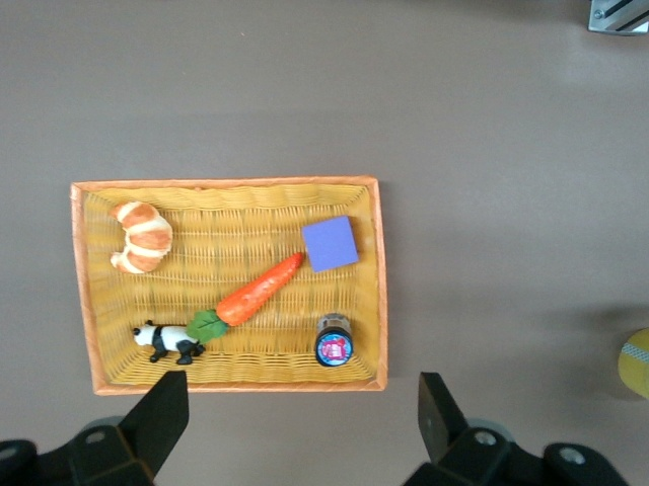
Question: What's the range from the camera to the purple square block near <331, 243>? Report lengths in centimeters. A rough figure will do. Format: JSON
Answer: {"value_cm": 50}

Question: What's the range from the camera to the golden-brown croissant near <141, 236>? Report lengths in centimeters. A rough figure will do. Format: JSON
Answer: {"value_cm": 51}

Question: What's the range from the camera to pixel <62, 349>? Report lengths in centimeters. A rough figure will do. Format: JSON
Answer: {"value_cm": 58}

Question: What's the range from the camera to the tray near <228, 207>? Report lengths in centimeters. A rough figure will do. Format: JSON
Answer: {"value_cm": 54}

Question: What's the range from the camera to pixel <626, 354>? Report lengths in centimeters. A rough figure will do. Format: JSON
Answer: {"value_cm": 57}

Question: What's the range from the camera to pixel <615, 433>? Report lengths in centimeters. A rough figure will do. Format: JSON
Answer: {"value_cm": 60}

